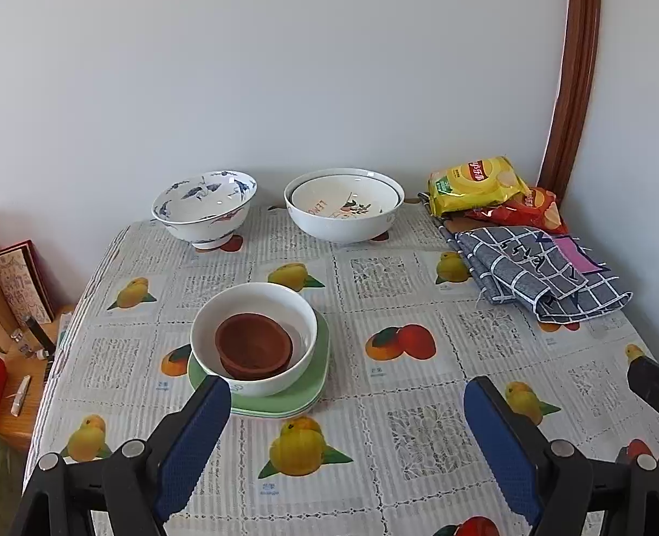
Prompt: If I'm looking through this camera, how far away is the point at (538,62)?
Response: That's 0.524 meters.

Prompt: how far the point at (303,88) from the point at (355,393)
Response: About 0.505 meters apart.

Prompt: distance camera the point at (273,81)
Response: 0.524 meters.

Prompt: Which is the more faraway one, the point at (355,393) or the point at (372,113)?
Response: Looks like the point at (372,113).

Prompt: Along the viewing direction, how far away is the point at (303,88)?
Response: Around 0.541 meters.

Prompt: Verify: the point at (421,275) has smaller depth from the camera than the point at (107,405). Answer yes or no.
Response: No.

